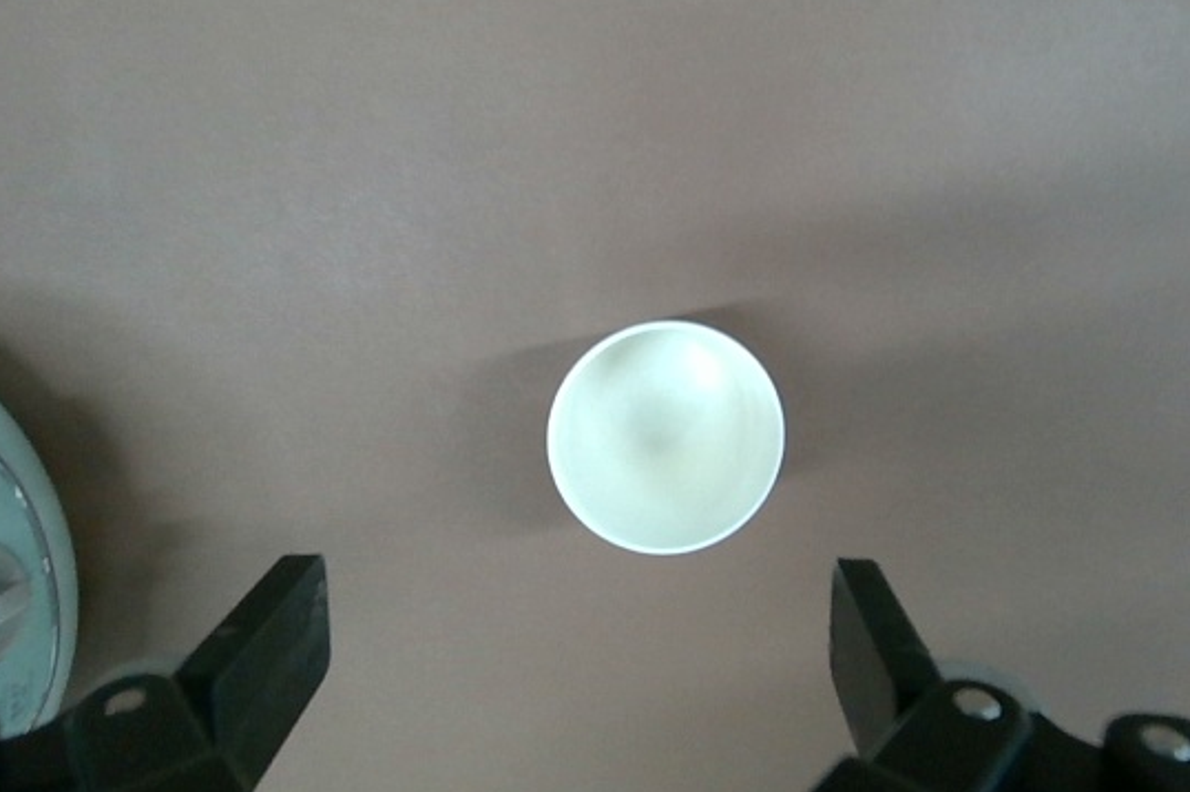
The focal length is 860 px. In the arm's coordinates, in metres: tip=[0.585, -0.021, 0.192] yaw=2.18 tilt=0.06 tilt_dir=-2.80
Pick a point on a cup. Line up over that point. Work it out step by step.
Cup: at (666, 414)
Where the gripper would land: (601, 419)
Gap right in the picture ≈ 0.027 m
Gap up in the picture ≈ 0.001 m
Picture right, in the arm's axes = (cos(yaw), sin(yaw)) = (cos(2.18), sin(2.18)) = (-0.572, 0.820)
Picture up, in the arm's axes = (-sin(yaw), cos(yaw)) = (-0.820, -0.572)
Move = gap right * picture right + gap up * picture up = 0.027 * (-0.572, 0.820) + 0.001 * (-0.820, -0.572) = (-0.016, 0.022) m
New position = tip + move = (0.585, -0.021) + (-0.016, 0.022) = (0.569, 0.001) m
Distance to move = sqrt((-0.016)^2 + 0.022^2) = 0.027 m
Already lined up (within 0.02 m)? 0.027 >= 0.02, so no
